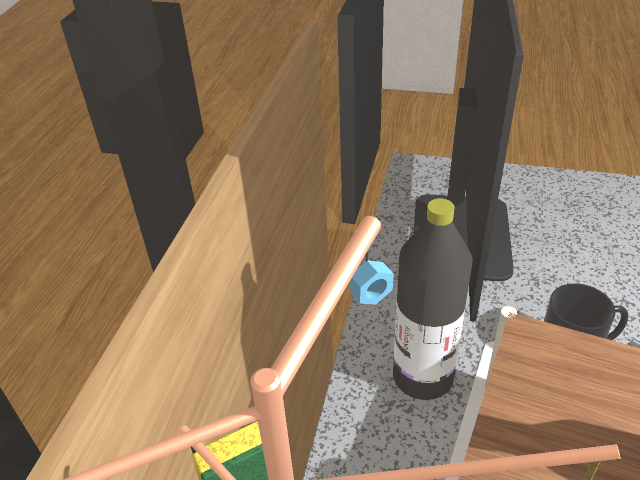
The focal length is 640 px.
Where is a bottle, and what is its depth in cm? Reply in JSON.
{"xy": [430, 304], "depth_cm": 77.1}
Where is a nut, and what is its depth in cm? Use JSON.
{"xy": [367, 277], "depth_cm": 41.3}
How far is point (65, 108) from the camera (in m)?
3.264
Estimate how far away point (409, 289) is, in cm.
77.4
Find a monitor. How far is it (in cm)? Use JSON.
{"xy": [484, 144], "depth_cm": 82.5}
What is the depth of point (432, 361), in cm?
84.1
